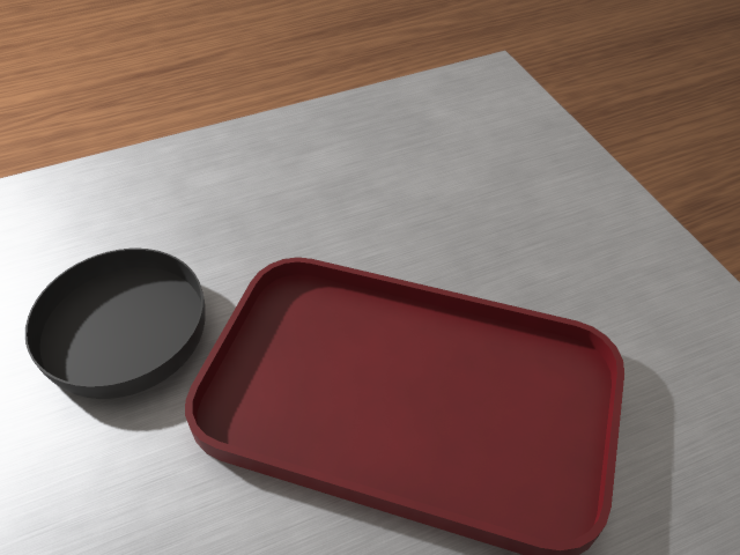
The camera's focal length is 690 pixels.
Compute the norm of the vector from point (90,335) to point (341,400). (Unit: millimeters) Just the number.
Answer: 167
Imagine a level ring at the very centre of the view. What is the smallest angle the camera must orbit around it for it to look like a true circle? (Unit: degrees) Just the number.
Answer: 41
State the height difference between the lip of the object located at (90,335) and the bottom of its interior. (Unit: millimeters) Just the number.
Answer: 16
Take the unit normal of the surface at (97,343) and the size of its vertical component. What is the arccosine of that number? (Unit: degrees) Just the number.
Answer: 0
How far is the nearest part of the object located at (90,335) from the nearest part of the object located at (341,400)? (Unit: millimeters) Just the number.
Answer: 15
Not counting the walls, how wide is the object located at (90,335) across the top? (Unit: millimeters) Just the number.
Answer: 105
